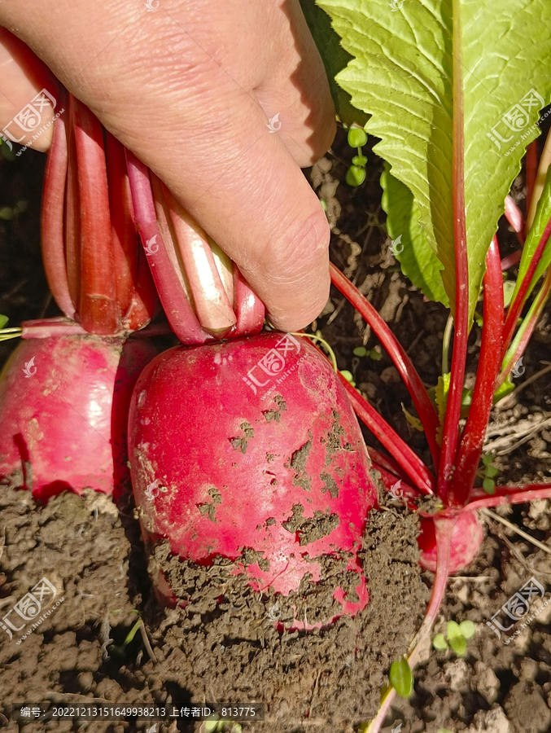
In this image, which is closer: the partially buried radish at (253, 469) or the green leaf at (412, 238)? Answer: the partially buried radish
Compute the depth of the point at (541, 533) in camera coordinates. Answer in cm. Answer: 17.8 cm
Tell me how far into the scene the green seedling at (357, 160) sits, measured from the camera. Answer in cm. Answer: 18.9 cm
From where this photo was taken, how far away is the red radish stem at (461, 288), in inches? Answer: 5.8 in
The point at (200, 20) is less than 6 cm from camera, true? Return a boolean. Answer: false
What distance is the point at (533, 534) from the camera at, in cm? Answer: 17.9 cm
